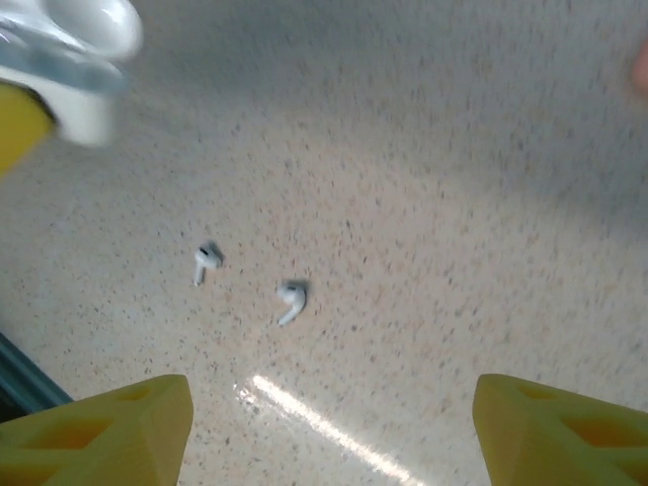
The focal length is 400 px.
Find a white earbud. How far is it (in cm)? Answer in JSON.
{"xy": [294, 293], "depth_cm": 28.5}
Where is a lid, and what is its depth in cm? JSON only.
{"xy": [97, 27], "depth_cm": 13.0}
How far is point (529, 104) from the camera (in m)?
0.252
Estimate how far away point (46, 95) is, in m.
0.126
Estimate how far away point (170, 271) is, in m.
0.349
